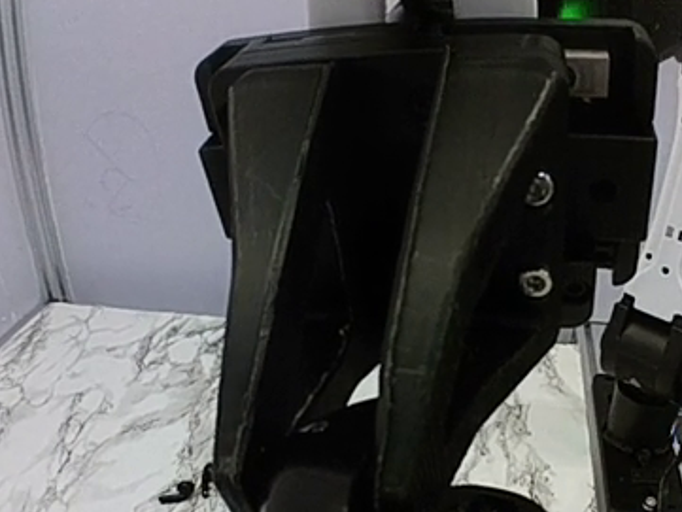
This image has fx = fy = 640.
> How far off is the surface at <482, 157> from the surface at <91, 135> in m? Format: JSON
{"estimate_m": 0.796}
> Estimate depth: the surface at <488, 67>. Answer in m. Format: JSON
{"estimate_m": 0.104}
> Which one is closer up, the surface at <112, 87> or the surface at <611, 250>? Format: JSON
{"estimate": "surface at <611, 250>"}
> How far is the surface at <488, 67> from the surface at <33, 231> in m? Format: JSON
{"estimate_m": 0.877}
> Work out how far the surface at <33, 231> is from the camera's viewpoint. Answer in m. Format: JSON
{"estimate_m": 0.847}
